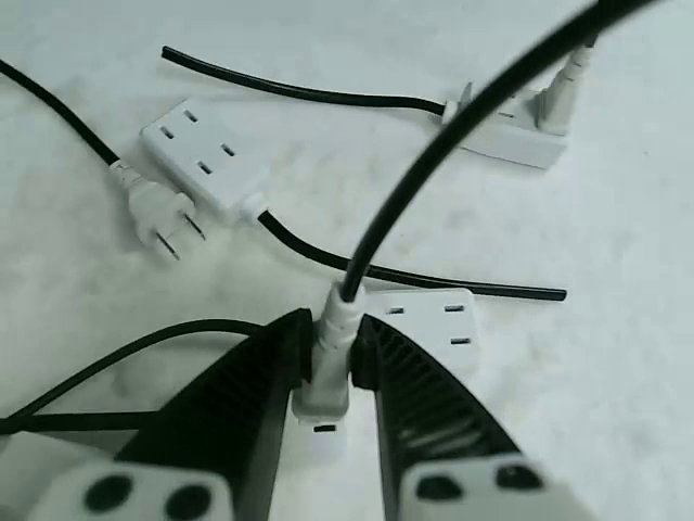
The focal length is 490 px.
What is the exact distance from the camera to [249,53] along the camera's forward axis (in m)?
0.245

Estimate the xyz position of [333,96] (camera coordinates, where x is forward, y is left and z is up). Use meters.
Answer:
(0.236, 0.012, 0.079)

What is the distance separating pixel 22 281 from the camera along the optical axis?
18.3 cm

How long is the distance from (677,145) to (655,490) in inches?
6.63

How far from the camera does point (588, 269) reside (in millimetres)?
213

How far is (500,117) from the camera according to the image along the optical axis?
0.216 m

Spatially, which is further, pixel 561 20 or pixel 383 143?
pixel 561 20

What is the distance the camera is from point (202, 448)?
0.084 meters

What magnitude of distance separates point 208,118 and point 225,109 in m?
0.032

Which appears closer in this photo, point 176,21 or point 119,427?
point 119,427

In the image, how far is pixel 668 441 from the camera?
185 mm

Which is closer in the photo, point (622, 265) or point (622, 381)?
point (622, 381)

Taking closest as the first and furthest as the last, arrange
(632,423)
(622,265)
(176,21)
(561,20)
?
(632,423) < (622,265) < (176,21) < (561,20)

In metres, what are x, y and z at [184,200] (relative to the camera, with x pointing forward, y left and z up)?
(0.190, 0.068, 0.024)

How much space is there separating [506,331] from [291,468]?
0.319 ft

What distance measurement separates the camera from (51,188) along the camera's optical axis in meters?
0.201

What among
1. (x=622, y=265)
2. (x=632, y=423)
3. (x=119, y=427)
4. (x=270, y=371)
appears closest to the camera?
(x=270, y=371)

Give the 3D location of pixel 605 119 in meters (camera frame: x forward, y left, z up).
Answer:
(0.252, -0.126, 0.072)

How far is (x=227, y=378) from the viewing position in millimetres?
104

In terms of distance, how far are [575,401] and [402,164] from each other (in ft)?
0.402

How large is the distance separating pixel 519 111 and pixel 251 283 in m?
0.139

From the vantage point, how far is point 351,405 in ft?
0.583

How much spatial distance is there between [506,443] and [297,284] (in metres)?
0.122
